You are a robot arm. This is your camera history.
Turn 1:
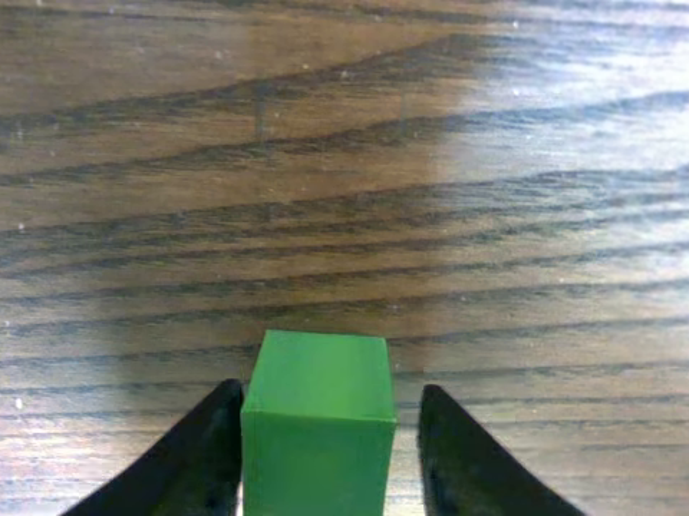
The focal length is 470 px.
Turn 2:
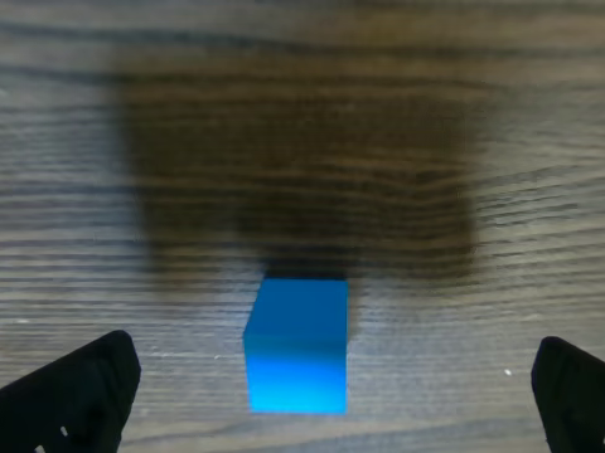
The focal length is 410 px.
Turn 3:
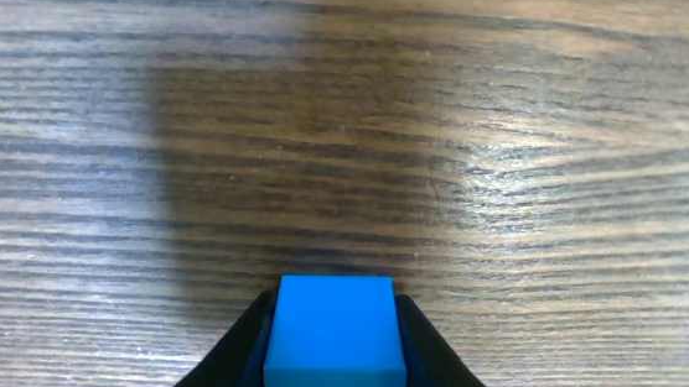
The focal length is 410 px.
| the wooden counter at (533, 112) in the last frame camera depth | 7.8cm |
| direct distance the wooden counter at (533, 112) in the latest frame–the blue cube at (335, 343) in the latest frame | 5.8cm |
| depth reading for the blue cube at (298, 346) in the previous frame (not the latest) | 10.0cm |
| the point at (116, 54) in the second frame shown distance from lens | 10.3cm |
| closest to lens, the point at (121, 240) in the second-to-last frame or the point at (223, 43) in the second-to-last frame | the point at (223, 43) in the second-to-last frame |
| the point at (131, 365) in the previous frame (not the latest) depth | 9.8cm |
